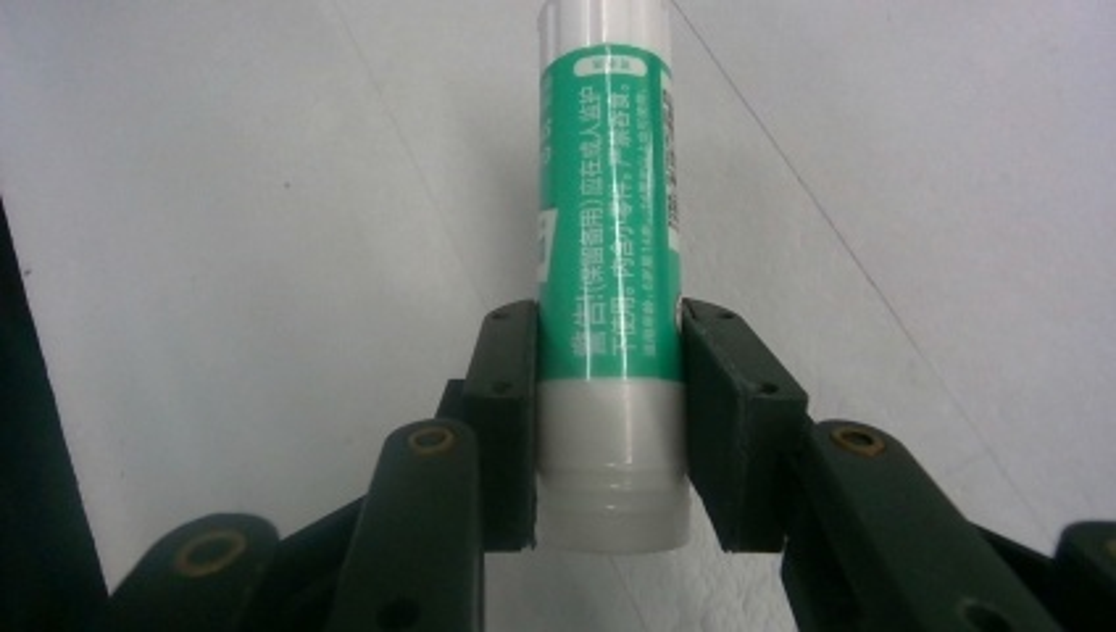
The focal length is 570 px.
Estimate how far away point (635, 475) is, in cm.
7.2
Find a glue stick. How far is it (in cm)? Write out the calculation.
Pixel: (614, 491)
Edges: (538, 276), (677, 276)
Size in the image = 677 - 538 = 139 px
Actual size ≈ 1.9 cm
Distance from the camera = focal length · actual size / size in the image = 570 · 1.9 / 139 = 7.8 cm
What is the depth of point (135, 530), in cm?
13.4
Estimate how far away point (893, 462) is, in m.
0.062
